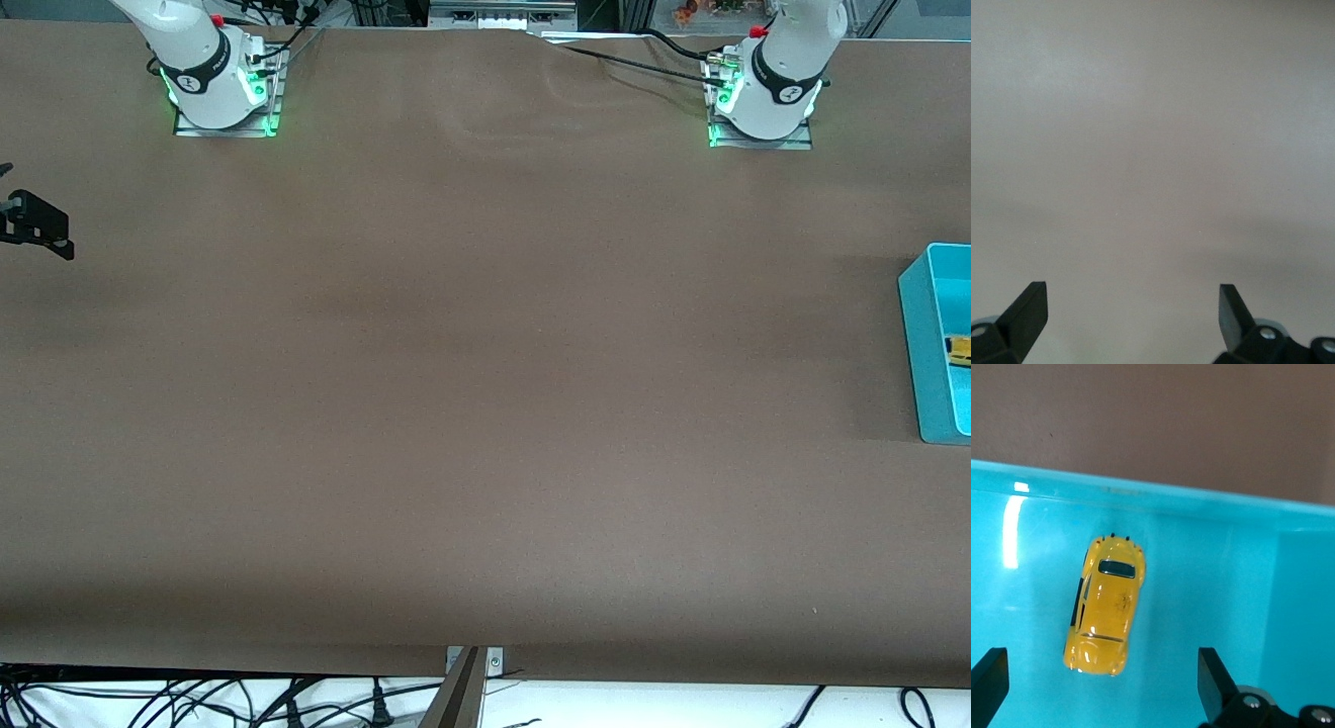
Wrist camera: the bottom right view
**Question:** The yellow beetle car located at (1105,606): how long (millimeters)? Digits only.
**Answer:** 95

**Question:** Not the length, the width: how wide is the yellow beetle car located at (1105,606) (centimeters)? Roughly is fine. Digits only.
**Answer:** 4

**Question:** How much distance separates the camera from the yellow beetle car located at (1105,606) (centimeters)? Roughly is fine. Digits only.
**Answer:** 21

